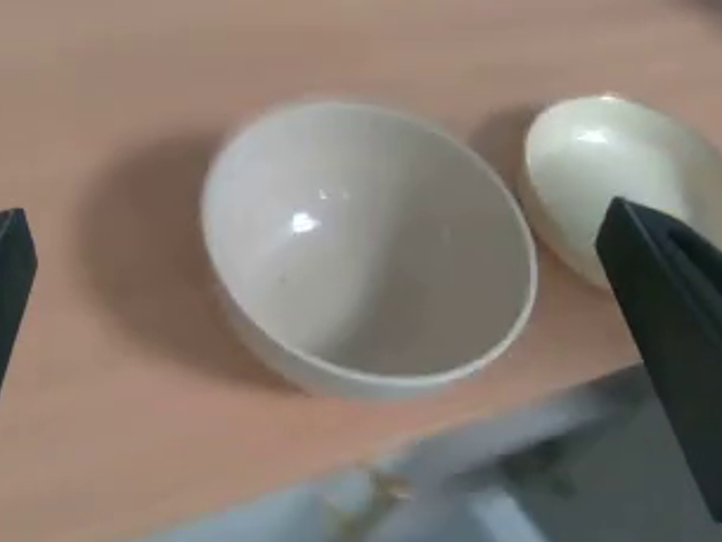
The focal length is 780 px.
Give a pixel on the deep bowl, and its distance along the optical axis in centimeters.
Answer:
[372, 244], 38.9 centimeters

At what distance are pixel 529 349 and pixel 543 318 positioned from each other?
0.068 ft

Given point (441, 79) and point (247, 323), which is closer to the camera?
point (247, 323)

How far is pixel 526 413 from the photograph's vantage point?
0.385 metres

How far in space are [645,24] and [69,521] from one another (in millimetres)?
519

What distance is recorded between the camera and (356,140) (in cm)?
37.2

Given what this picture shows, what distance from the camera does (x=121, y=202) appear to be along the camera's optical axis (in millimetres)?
369

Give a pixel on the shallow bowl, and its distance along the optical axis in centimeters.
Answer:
(645, 173), 49.7 centimeters

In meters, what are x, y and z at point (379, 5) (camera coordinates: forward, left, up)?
(0.510, -0.011, 0.174)

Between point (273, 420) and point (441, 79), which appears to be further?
point (441, 79)

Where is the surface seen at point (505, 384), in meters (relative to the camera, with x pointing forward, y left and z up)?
(0.388, -0.069, -0.055)

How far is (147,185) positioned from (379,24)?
0.205 m

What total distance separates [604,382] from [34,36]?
34.5cm

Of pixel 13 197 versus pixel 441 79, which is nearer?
pixel 13 197

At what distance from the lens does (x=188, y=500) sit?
0.314 m

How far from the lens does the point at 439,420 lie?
0.366 meters

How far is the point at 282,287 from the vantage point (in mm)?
367

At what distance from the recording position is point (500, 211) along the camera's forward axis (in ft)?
1.164

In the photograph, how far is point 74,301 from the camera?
33.8 cm
